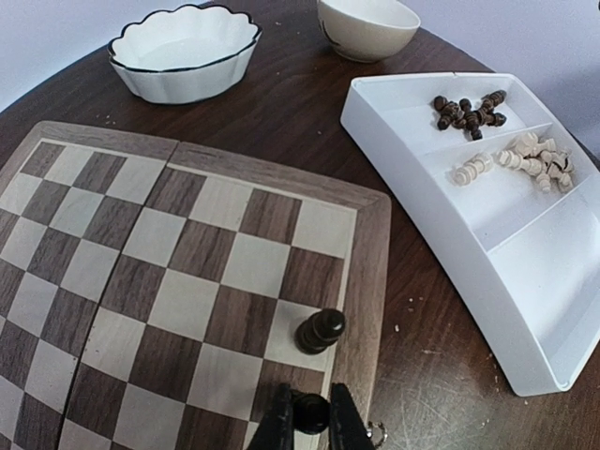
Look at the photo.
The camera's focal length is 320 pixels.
Estimate depth: point x=254, y=26. Answer in centimeters. 24.9 cm
I'd like to know the distance between point x=332, y=255 and point x=534, y=202. Answer in centimeters. 23.0 cm
Which is closer to where the photo was taken from, point x=113, y=91 or point x=304, y=205? point x=304, y=205
Estimate depth: point x=78, y=228. Answer in centimeters. 15.0 cm
What's the length of the vector from point x=78, y=228 to point x=230, y=273? Answer in centimeters. 9.7 cm
